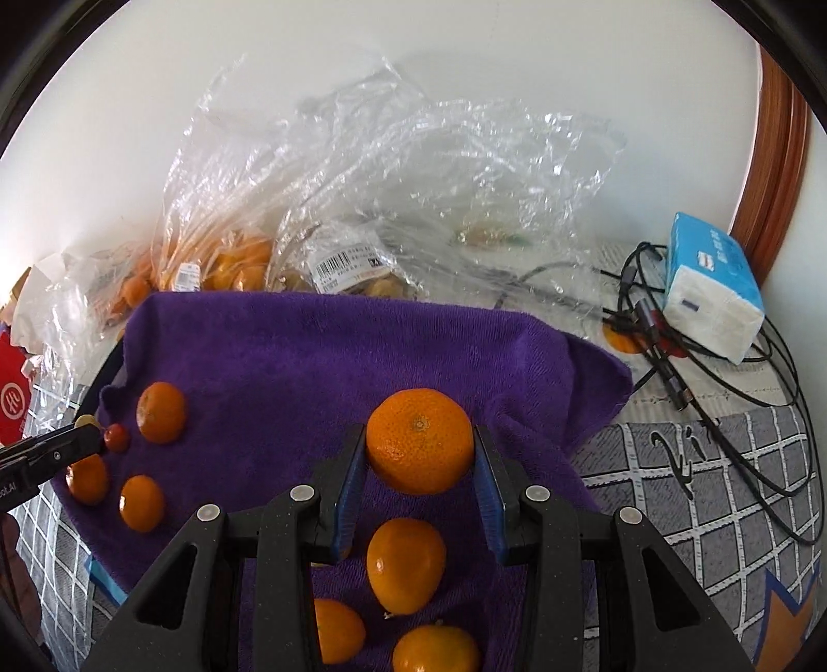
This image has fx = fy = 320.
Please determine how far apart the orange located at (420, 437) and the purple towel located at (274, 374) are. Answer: It comes to 5.1 in.
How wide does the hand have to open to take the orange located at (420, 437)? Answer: Maybe 1.4 in.
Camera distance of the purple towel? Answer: Around 7.4 in.
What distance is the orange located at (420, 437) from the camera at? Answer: That's 3.9 in.
